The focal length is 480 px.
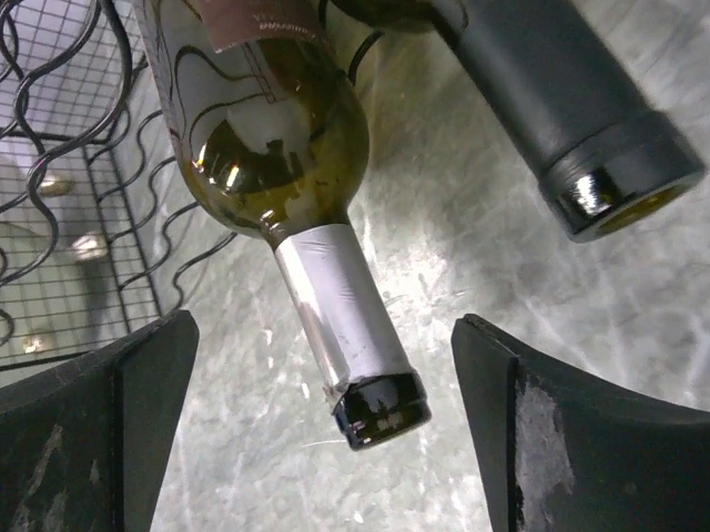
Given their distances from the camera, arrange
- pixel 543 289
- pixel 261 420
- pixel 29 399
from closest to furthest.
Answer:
1. pixel 29 399
2. pixel 543 289
3. pixel 261 420

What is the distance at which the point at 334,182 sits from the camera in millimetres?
166

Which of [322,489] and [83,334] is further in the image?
[83,334]

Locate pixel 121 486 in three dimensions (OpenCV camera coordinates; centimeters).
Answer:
(-4.9, 4.6, 9.9)

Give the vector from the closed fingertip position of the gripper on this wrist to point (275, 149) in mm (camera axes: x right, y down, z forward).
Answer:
(-17, -57, 10)

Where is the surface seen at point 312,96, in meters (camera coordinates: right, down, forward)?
(-0.015, -0.057, 0.163)

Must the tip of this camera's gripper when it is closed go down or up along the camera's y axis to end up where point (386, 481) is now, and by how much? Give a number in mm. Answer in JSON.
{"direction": "down", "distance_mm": 82}

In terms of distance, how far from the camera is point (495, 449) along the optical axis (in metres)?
0.11

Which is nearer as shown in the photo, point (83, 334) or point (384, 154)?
point (384, 154)

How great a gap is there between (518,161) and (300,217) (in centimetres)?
8.0

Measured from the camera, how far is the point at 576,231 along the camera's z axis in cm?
10.7

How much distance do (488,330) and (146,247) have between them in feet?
1.06

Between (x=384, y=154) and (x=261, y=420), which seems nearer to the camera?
(x=384, y=154)

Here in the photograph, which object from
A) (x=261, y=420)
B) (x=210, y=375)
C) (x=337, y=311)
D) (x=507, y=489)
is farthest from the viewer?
(x=210, y=375)

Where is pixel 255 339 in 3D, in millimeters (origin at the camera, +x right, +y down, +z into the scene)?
(-59, 44, 287)

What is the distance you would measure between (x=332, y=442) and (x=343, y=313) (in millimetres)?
124

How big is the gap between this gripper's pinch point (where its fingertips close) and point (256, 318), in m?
0.14

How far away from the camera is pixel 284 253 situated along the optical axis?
163 mm

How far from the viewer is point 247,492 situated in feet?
0.99

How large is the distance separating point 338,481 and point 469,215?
0.495 feet

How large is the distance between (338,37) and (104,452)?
0.20 meters

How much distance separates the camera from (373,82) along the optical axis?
0.707 ft

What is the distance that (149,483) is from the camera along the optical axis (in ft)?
0.37

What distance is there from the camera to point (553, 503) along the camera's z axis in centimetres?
8.1

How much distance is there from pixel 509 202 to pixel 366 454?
0.14m

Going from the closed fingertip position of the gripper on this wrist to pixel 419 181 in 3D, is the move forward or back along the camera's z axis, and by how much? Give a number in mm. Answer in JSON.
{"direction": "forward", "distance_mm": 52}

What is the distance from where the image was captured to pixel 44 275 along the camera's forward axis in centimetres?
38.5
